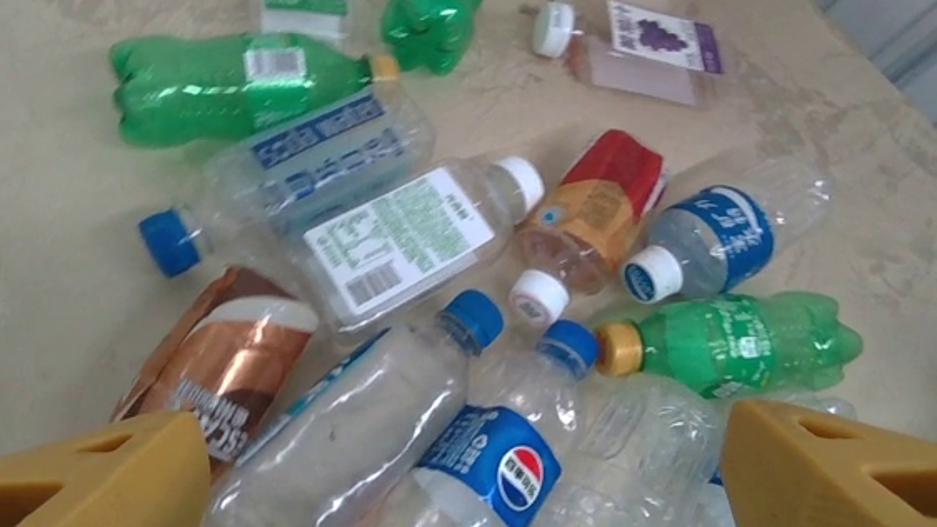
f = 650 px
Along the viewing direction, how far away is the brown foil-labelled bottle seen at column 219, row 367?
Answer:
From where the picture was taken, the brown foil-labelled bottle seen at column 219, row 367 is about 274 mm away.
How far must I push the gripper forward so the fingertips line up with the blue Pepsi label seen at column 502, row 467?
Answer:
In the gripper's forward direction, the gap from the tips to the blue Pepsi label seen at column 502, row 467 measures 137 mm.
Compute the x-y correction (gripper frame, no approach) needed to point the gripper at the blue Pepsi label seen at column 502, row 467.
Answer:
The in-plane displacement from the gripper axis to the blue Pepsi label seen at column 502, row 467 amounts to 20 mm to the right and 163 mm down.
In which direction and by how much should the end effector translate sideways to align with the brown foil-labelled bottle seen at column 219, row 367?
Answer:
The lateral move that lines the hand up with the brown foil-labelled bottle seen at column 219, row 367 is 101 mm to the left.
